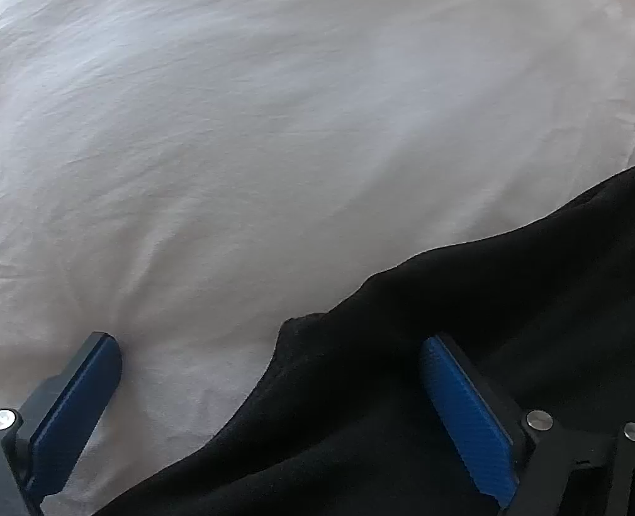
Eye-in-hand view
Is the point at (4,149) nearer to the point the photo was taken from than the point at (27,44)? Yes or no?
Yes.
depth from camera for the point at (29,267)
Approx. 0.132 m.
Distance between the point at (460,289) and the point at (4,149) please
Approx. 0.236 m.
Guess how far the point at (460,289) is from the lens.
Approx. 0.142 m.
